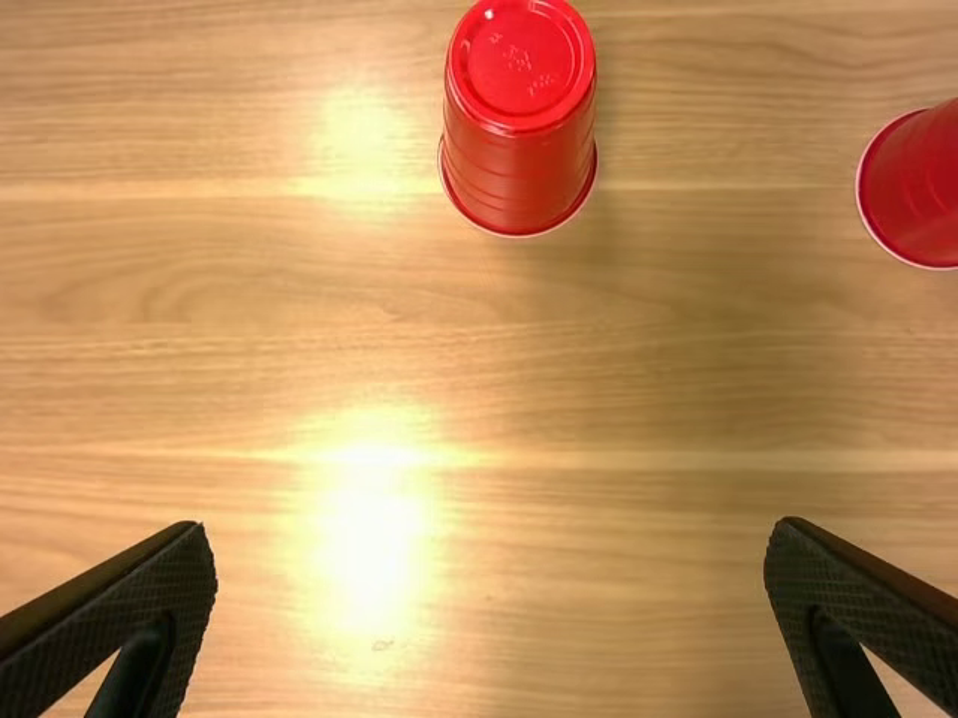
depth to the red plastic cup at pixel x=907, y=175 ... 30.9 centimetres
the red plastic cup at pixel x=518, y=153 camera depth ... 25.9 centimetres
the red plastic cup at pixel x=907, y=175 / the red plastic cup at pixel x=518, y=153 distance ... 21.7 centimetres
